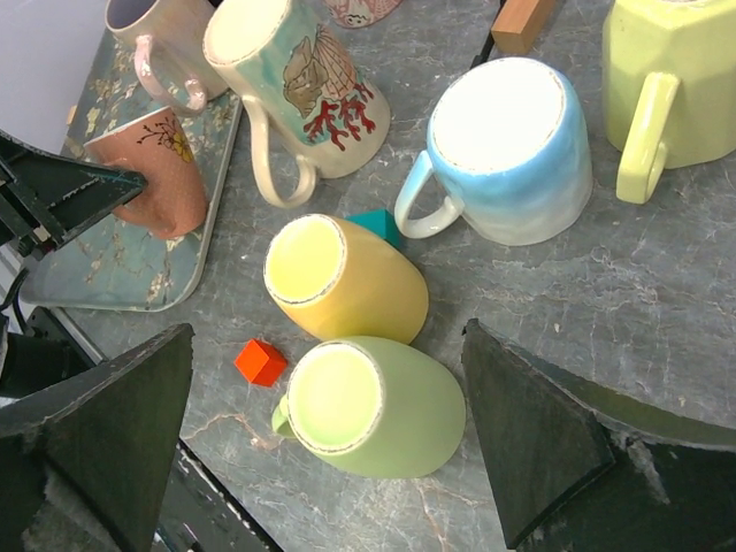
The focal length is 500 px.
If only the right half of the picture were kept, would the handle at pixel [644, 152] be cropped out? no
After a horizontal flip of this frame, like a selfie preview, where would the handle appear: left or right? left
